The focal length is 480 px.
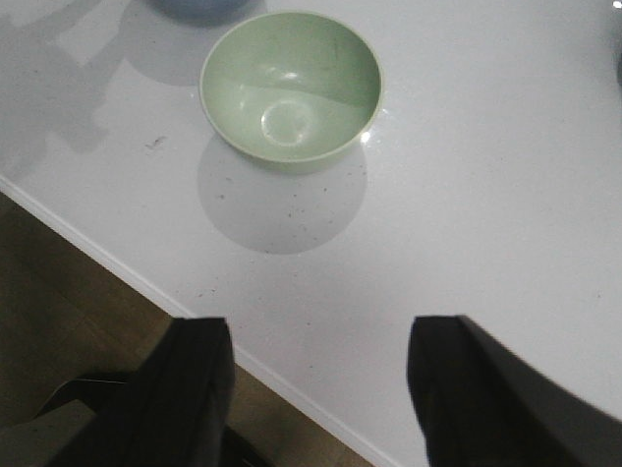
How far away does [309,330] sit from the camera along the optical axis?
0.345 m

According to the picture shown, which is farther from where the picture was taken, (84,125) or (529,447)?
(84,125)

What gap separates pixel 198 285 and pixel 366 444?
0.519ft

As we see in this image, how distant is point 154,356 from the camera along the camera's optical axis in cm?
9.7

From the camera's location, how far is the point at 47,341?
105.2cm

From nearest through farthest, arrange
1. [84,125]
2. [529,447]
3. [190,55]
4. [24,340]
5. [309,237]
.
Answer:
[529,447] → [309,237] → [84,125] → [190,55] → [24,340]

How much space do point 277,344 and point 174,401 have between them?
26.1cm

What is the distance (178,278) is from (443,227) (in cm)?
20.5

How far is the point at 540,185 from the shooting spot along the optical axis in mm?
390

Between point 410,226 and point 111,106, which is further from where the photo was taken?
point 111,106

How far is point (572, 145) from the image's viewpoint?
404mm

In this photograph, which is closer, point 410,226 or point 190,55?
point 410,226

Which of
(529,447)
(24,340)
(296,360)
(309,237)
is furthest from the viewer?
(24,340)

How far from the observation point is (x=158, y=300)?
1.157 ft

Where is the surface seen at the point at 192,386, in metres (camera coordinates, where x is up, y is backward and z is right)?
(-0.028, -0.089, -0.022)

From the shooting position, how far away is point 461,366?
0.309 ft

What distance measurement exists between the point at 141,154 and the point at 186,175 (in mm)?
42

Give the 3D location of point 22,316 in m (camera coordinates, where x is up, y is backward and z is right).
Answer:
(-0.180, -1.070, -0.632)

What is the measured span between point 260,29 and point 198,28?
0.100 metres

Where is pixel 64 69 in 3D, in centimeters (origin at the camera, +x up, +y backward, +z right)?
(14.3, -42.2, -21.5)

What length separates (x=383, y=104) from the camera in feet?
1.359

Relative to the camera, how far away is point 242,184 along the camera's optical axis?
38.5cm

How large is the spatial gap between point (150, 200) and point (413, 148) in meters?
0.215
